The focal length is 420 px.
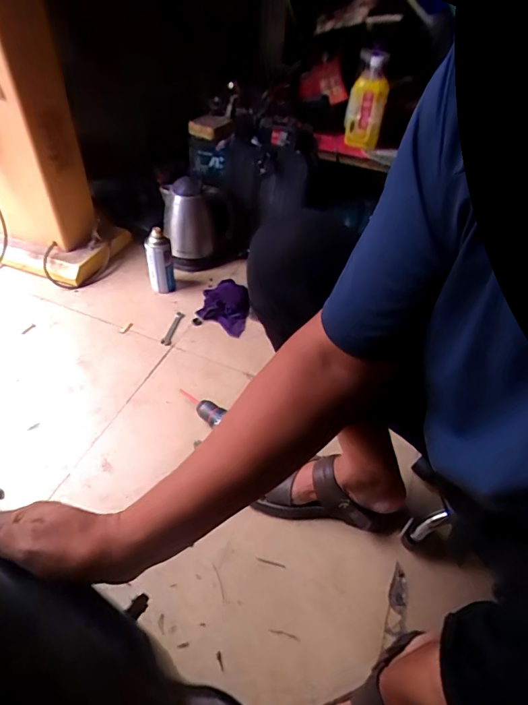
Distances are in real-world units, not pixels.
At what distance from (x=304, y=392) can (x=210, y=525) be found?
14.4 cm

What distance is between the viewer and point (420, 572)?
732 millimetres

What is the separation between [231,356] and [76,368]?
355 mm

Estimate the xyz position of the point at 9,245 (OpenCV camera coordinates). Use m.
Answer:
(-0.722, -0.302, 1.191)

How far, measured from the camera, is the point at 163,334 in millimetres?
1051

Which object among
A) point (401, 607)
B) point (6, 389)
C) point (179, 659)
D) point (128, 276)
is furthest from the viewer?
point (128, 276)

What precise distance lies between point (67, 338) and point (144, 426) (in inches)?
12.93

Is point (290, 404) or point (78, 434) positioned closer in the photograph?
point (290, 404)

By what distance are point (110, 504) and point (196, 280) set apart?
0.674 metres

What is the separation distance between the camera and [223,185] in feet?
3.828

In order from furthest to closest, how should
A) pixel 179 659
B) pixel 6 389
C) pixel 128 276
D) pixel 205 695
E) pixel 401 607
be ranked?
pixel 128 276 > pixel 6 389 > pixel 401 607 > pixel 179 659 > pixel 205 695

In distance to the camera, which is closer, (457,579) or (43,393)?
(457,579)

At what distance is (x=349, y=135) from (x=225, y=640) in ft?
4.215

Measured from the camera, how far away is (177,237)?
1.191m

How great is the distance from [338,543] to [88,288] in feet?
2.940

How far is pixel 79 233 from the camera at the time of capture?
1508 mm

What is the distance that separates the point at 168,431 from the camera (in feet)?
2.876

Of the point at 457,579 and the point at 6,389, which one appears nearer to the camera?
the point at 457,579

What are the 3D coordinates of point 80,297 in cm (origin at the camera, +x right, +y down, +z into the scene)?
(-49.0, -14.7, 112.2)

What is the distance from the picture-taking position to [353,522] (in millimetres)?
721

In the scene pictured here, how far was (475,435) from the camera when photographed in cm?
29.8

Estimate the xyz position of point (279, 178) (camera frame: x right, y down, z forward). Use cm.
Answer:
(4.3, -48.8, 118.0)

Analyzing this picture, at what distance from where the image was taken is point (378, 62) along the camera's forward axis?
3.863ft
